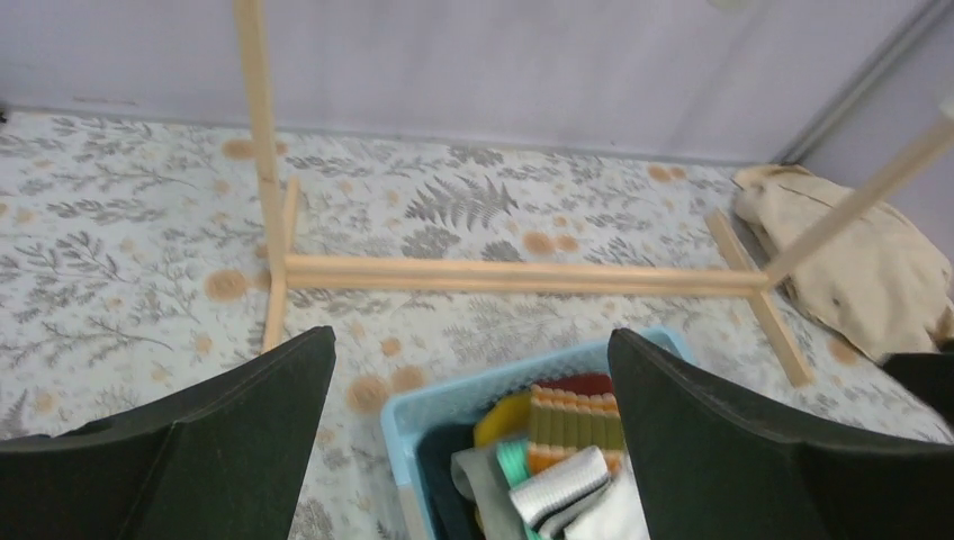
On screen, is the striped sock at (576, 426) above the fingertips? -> no
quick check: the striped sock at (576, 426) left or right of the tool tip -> right
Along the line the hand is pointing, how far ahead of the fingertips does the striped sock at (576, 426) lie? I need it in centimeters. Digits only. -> 6.5
